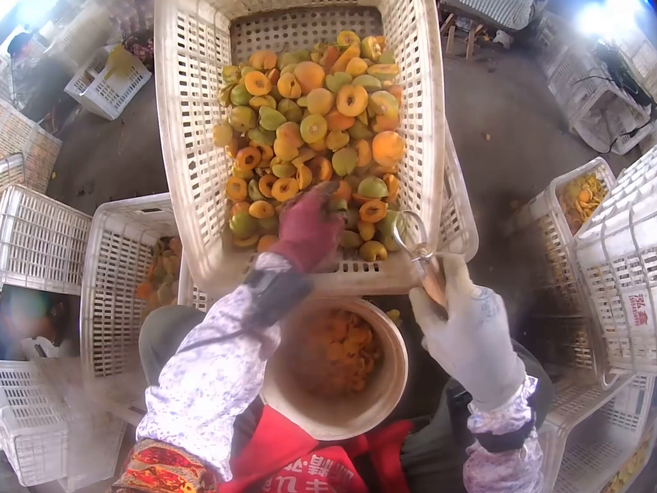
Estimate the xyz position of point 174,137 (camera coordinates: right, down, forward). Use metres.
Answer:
(-0.203, -0.147, 0.303)

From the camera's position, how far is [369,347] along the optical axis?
0.593 m

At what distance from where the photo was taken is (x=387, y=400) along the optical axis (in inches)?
16.74

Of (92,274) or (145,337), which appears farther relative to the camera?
(92,274)

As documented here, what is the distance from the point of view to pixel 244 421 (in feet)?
1.071

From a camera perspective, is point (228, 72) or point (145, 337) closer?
point (145, 337)

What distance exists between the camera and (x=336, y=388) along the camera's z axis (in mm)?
594

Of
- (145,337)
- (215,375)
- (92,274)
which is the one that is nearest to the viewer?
(215,375)

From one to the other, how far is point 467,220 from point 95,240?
2.744ft

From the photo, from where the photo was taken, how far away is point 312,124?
0.401 metres

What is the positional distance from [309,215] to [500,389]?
313mm

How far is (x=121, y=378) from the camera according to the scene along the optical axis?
532 millimetres

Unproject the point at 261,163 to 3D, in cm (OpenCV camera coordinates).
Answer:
(-12.5, -15.9, 49.2)

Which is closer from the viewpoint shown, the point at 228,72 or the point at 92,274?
the point at 228,72

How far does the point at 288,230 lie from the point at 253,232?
15.5cm

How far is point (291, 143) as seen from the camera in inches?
16.44

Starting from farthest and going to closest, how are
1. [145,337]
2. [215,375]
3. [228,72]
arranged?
[228,72] > [145,337] > [215,375]

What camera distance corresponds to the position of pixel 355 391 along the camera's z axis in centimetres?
58.8

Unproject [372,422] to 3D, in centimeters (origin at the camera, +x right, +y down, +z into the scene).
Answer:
(8.0, 30.4, 40.1)

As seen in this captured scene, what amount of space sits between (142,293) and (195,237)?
19.14 inches

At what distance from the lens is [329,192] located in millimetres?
405

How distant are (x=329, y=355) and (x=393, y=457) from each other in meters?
0.316

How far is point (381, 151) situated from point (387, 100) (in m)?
0.085
